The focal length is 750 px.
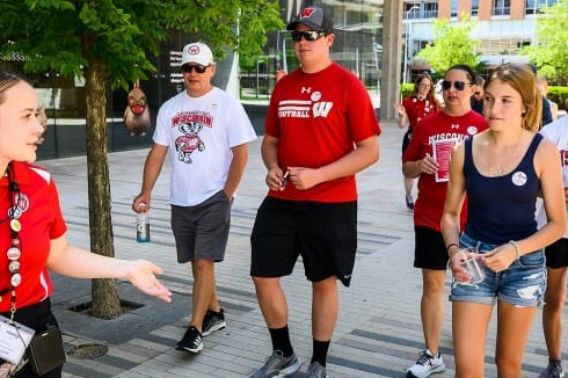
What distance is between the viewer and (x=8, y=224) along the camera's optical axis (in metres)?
2.24

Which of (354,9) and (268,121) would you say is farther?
(354,9)

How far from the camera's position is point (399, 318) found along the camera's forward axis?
6152mm

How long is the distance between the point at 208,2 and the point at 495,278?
10.9 ft

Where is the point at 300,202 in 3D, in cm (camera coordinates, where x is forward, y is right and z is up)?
(447, 10, -8)

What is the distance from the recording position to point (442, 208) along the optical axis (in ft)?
15.3

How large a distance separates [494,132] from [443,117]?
1.54 meters

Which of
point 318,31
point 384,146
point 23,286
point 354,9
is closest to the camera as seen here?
point 23,286

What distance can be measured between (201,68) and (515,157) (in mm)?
2592

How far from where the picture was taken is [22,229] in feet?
7.44

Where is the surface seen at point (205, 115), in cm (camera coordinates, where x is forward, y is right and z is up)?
(527, -54, 50)

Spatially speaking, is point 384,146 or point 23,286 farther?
point 384,146

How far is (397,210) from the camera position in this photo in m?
11.3

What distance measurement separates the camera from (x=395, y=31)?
1130 inches

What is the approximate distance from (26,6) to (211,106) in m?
1.41

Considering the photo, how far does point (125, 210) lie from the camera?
1088 centimetres

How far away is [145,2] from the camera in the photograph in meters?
5.49

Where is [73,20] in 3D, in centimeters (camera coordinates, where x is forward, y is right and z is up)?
(540, -146, 117)

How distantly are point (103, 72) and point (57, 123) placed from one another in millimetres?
11989

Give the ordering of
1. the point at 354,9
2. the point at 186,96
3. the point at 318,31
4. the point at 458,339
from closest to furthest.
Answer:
1. the point at 458,339
2. the point at 318,31
3. the point at 186,96
4. the point at 354,9

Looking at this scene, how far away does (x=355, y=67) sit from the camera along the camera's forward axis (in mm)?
25436

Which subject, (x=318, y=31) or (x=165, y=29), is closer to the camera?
(x=318, y=31)

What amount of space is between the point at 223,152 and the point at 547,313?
7.89 feet
